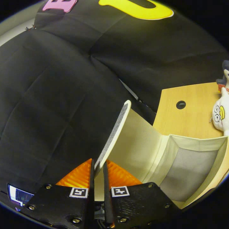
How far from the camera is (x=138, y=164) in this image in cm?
20.8

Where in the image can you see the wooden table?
[190,118]

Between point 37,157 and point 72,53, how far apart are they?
2.962ft

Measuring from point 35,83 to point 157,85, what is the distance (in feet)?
2.833

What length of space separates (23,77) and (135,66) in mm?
768

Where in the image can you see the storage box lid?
(114, 135)

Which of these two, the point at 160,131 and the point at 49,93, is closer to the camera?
the point at 160,131

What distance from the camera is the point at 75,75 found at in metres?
0.667

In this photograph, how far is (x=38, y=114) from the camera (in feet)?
1.722

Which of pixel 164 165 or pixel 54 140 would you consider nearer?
pixel 164 165

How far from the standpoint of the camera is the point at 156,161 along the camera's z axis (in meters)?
0.246

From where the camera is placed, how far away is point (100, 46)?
593 millimetres

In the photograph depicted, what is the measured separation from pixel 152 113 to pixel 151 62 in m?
0.739

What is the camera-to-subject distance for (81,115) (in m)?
0.700

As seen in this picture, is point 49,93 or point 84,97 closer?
point 49,93

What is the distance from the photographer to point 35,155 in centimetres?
47.6

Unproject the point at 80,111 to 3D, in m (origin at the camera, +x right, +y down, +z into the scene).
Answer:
(-0.232, -0.023, 0.698)

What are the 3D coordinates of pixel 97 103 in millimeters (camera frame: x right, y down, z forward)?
(-128, -98, 770)

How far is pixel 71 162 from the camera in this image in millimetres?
636
